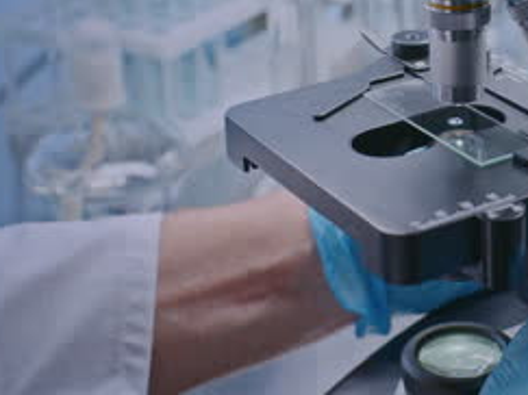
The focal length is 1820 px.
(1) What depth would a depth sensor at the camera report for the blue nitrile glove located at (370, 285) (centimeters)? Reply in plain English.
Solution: 79 cm from the camera.
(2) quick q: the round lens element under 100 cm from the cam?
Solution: Yes.
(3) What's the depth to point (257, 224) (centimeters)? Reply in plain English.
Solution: Its depth is about 83 cm.
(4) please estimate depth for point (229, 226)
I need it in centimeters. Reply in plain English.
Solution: It's 83 cm away.
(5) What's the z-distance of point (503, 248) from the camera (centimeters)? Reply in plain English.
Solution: Maybe 62 cm.
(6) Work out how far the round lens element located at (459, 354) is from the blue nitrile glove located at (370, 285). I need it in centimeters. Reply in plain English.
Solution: Approximately 10 cm.
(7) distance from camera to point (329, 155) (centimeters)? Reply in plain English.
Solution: 66 cm from the camera.
